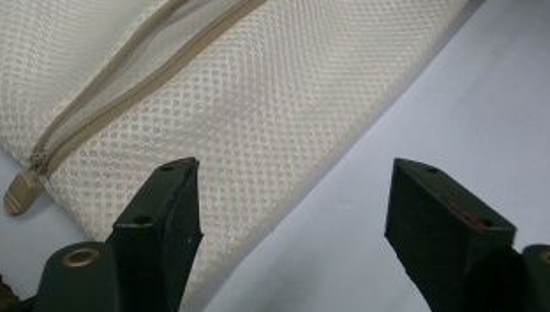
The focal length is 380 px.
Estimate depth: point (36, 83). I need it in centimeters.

16.3

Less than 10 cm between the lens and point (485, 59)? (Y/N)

N

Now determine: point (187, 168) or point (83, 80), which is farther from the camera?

point (83, 80)

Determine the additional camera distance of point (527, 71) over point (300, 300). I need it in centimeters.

7.0

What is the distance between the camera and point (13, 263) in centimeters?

13.8

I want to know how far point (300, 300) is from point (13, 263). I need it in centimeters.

10.9

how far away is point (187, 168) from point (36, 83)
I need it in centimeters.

11.7

